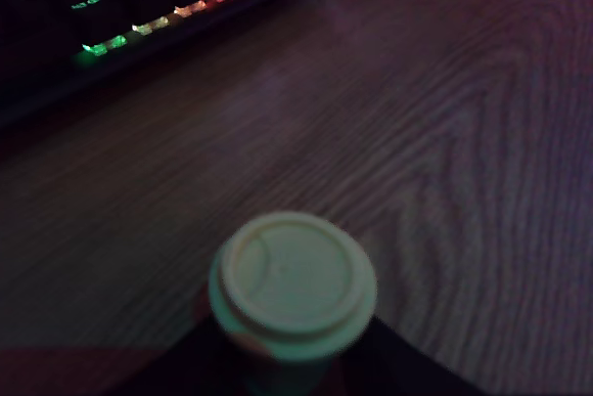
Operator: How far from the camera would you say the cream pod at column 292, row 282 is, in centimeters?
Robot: 9.7
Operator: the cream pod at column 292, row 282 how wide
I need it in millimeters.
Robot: 35
